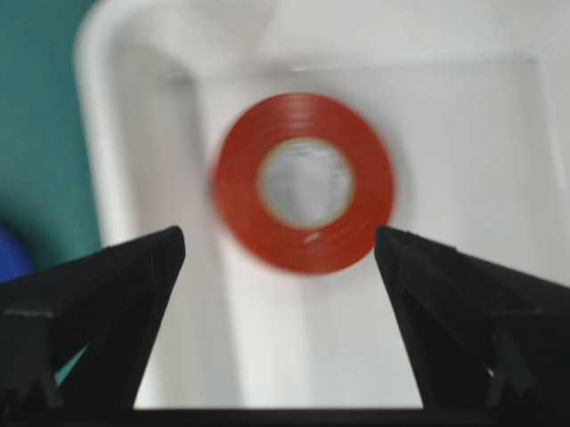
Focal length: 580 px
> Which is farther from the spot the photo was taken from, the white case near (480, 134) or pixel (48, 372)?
Farther: the white case near (480, 134)
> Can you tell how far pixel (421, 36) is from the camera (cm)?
The camera is 24.4 cm from pixel (421, 36).
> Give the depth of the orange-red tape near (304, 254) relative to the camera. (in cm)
It's 22.7 cm away.
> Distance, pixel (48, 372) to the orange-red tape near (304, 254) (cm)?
I get 14.9 cm.
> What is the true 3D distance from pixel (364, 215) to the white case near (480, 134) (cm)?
Somewhere around 7.1 cm.
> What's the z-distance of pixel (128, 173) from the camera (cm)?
Maybe 20.3 cm.
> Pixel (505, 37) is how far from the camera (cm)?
Its depth is about 25.3 cm.
